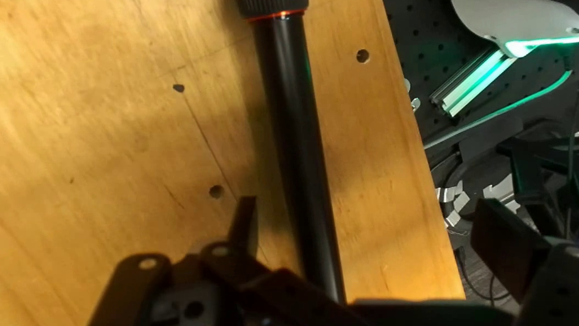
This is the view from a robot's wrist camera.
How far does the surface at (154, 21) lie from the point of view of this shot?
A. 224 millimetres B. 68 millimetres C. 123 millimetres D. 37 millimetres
A. 224 millimetres
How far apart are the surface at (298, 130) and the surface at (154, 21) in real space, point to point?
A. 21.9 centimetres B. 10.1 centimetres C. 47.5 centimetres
B. 10.1 centimetres
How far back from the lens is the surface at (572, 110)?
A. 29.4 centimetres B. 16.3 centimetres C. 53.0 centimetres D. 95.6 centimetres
C. 53.0 centimetres
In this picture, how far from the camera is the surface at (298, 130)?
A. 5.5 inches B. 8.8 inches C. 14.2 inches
B. 8.8 inches
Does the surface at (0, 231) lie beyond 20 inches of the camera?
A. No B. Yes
A. No
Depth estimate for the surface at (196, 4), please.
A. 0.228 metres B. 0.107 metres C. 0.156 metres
A. 0.228 metres
